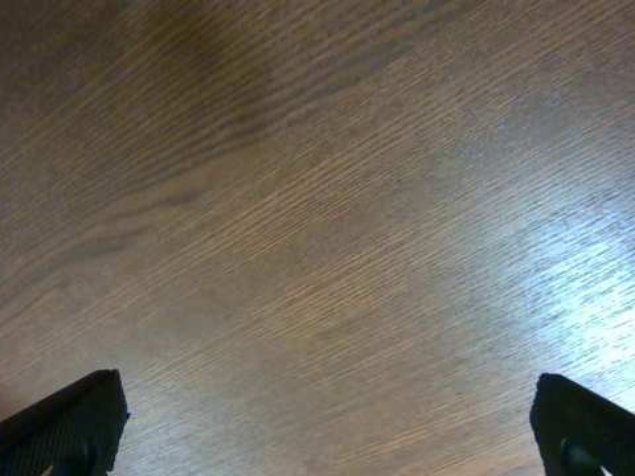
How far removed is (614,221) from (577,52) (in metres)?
0.082

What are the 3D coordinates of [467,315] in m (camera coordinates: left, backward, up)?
(-0.080, -0.227, -0.041)

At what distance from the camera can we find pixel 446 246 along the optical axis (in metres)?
0.216

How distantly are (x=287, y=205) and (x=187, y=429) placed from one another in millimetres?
163

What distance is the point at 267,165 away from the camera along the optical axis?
21.3cm

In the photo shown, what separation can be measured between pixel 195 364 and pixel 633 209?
0.810 feet

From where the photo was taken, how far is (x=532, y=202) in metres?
0.205

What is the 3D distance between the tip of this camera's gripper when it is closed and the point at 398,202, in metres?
0.134

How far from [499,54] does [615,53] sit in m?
0.049

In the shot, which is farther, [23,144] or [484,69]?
[23,144]

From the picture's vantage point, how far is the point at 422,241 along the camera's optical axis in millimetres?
217

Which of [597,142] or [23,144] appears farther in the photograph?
[23,144]

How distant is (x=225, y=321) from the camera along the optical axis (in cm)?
24.5

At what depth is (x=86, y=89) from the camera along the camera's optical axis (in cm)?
21.1

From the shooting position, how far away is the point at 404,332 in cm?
23.4

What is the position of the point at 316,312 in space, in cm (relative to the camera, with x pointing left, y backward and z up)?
(0.0, -23.6, -4.1)

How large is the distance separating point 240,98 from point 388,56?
0.234 feet

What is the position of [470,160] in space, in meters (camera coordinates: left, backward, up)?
(-0.072, -0.202, 0.037)

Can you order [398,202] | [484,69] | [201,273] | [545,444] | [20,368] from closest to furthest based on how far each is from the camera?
[545,444], [484,69], [398,202], [201,273], [20,368]

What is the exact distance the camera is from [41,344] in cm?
26.5

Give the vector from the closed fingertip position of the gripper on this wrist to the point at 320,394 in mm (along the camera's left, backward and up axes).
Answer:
(-1, -158, -58)

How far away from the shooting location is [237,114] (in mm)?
207

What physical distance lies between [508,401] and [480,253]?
0.303 ft

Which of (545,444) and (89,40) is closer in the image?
(545,444)

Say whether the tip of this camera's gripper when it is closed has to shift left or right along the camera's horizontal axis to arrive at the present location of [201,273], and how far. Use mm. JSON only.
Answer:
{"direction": "left", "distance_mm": 65}

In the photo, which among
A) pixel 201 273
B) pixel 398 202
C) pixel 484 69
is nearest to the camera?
pixel 484 69

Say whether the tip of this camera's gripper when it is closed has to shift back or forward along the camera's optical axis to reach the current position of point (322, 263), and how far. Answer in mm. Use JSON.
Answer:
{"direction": "forward", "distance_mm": 131}
